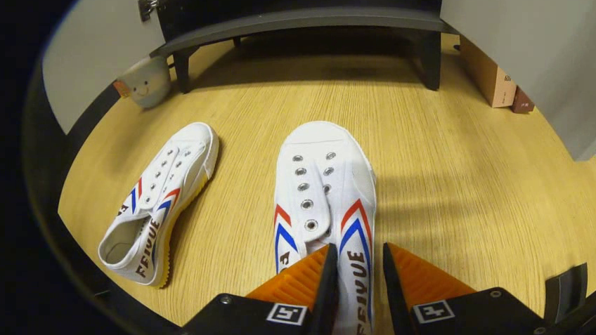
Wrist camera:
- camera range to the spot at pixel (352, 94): 30 centimeters
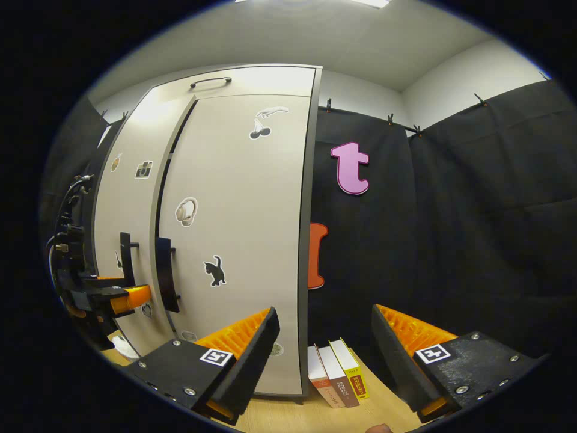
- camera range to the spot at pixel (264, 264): 27 centimeters
